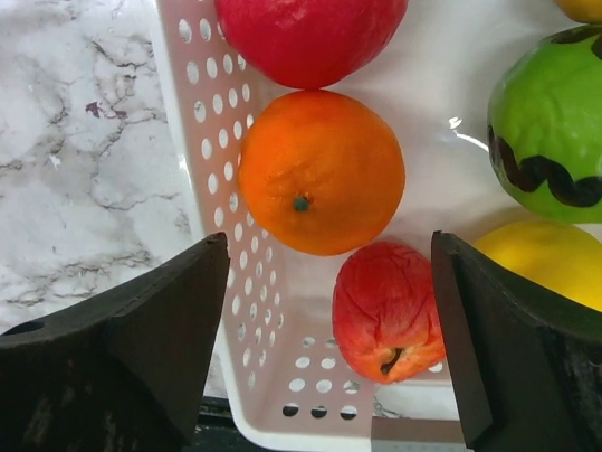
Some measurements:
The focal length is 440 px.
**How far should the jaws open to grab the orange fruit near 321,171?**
The real width of the orange fruit near 321,171 is roughly 0.070 m.

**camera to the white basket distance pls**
The white basket is at a depth of 0.206 m.

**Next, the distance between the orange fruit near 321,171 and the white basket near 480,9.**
The white basket near 480,9 lies at a distance from the orange fruit near 321,171 of about 0.113 m.

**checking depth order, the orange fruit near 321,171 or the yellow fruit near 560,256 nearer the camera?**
When the orange fruit near 321,171 and the yellow fruit near 560,256 are compared by distance to the camera, the closer is the orange fruit.

